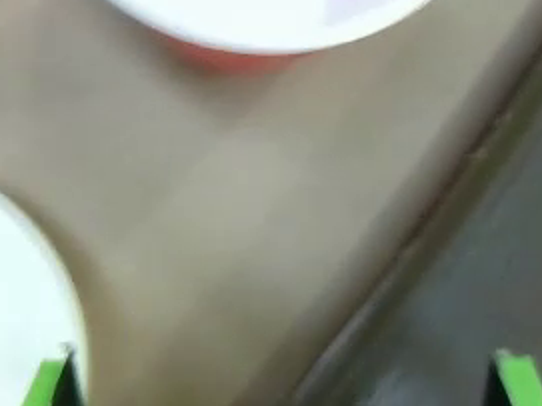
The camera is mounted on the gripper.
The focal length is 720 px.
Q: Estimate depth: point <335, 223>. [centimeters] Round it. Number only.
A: 25
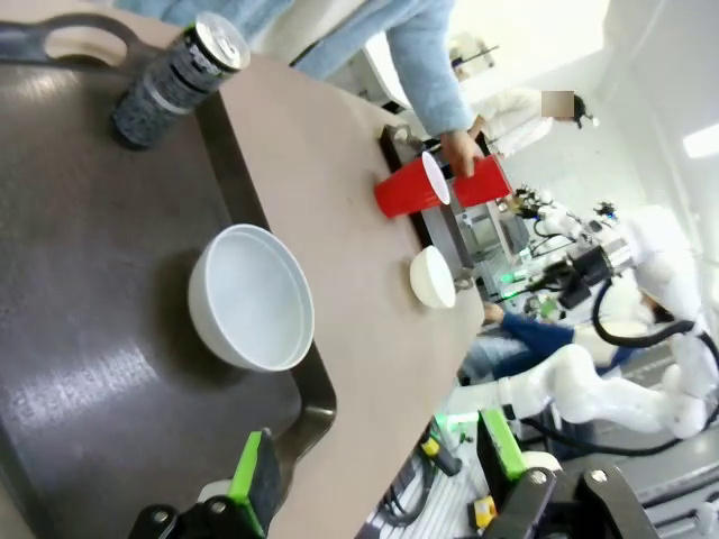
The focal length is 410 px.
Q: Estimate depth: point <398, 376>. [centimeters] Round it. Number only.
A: 56
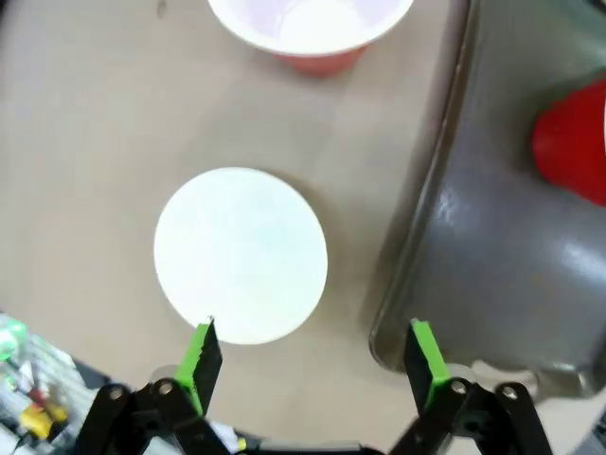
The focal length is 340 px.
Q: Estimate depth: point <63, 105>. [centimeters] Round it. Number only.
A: 24
